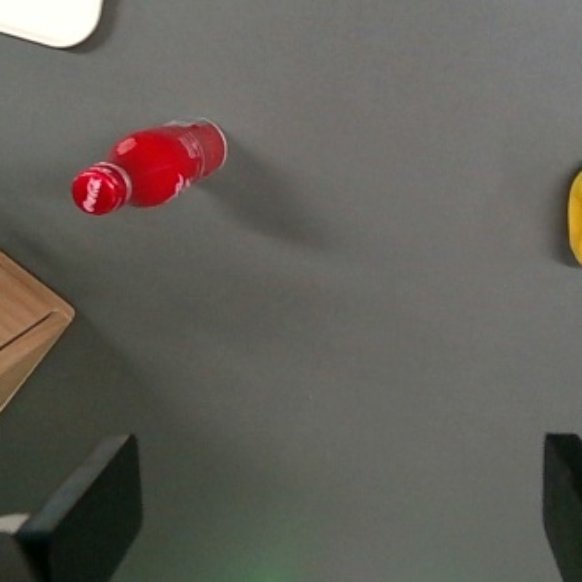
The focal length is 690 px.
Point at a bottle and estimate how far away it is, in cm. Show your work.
Pixel: (157, 162)
Edge pixels: (139, 132), (159, 203)
Span in the image = √((159 - 139)² + (203 - 132)²) = 74 px
Actual span ≈ 5.0 cm
Depth = focal length × actual span / span in the image = 690 × 5.0 / 74 = 46.6 cm
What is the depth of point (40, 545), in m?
0.105
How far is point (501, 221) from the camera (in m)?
0.560
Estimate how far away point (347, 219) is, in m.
0.566
